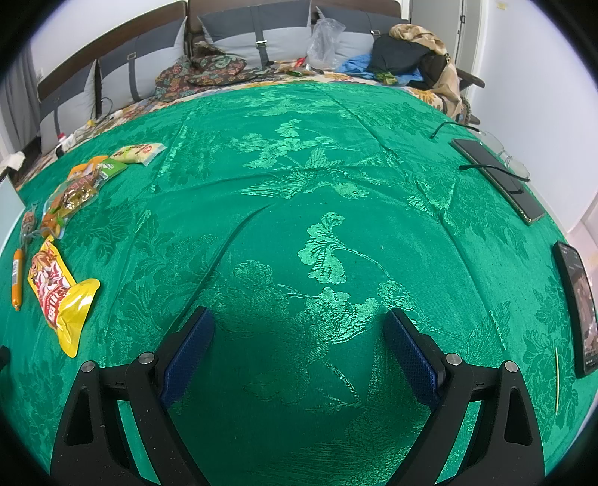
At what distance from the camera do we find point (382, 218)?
0.162m

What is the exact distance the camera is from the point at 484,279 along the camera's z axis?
0.126 metres

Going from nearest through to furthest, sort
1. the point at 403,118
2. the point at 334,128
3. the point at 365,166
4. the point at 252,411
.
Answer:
the point at 252,411, the point at 365,166, the point at 334,128, the point at 403,118

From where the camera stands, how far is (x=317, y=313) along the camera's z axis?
121 millimetres

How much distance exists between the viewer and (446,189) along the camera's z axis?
0.612ft

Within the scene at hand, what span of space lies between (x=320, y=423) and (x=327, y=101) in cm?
41.6

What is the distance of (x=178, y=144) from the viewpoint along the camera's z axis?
24.9cm

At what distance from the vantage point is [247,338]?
4.43 inches

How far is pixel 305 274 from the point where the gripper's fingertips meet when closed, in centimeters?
2.2

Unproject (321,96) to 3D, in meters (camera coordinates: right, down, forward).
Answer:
(0.047, -0.273, 0.352)

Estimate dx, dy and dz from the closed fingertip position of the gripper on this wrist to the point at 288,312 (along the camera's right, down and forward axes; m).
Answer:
(-0.005, -0.001, -0.008)

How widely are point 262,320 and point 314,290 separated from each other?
3.4cm

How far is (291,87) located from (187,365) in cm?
49.6

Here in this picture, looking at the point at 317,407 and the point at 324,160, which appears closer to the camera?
the point at 317,407

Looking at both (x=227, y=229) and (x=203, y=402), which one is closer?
(x=203, y=402)

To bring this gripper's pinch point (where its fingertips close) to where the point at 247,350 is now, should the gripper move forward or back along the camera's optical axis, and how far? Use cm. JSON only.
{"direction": "back", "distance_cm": 2.0}

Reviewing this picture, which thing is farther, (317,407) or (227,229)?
(227,229)

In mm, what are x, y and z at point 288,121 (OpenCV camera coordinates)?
(-9, -166, 273)

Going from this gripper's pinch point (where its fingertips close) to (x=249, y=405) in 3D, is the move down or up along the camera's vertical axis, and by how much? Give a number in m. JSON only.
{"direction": "down", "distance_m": 0.040}

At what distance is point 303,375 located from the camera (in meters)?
0.101

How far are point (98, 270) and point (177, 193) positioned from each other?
0.326ft

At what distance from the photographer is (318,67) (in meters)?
0.849

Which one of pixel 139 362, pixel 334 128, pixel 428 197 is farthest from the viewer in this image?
pixel 334 128

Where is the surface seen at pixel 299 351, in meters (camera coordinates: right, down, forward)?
(0.002, 0.052, 0.109)

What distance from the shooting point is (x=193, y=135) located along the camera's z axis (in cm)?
26.2

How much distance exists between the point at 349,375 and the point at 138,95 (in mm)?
1367

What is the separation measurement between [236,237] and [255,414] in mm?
110
